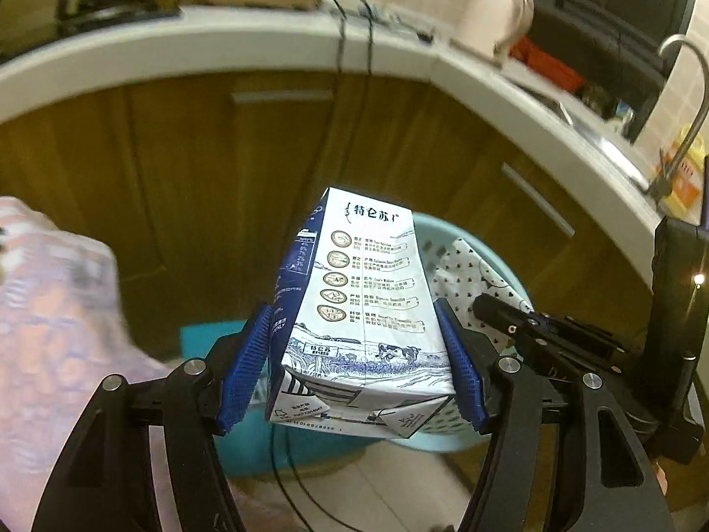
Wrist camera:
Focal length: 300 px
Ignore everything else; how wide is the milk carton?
Roughly 6.2 cm
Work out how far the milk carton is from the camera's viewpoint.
Roughly 10.9 cm
